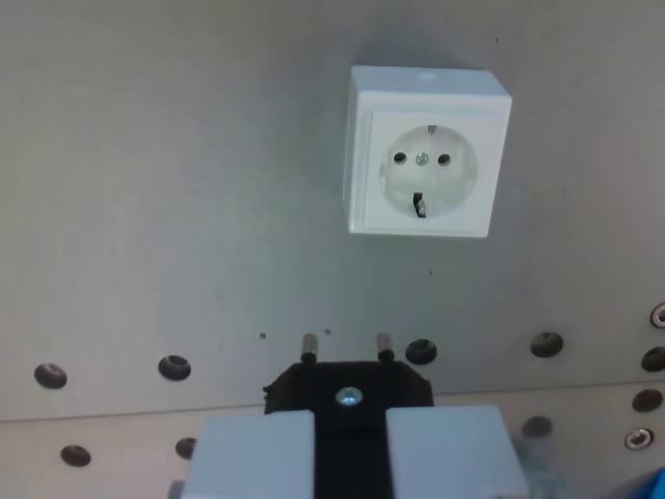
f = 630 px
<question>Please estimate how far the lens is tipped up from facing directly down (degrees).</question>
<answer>27°</answer>
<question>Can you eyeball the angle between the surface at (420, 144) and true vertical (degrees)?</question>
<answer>69°</answer>
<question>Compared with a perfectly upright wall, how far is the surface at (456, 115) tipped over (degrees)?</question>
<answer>72°</answer>
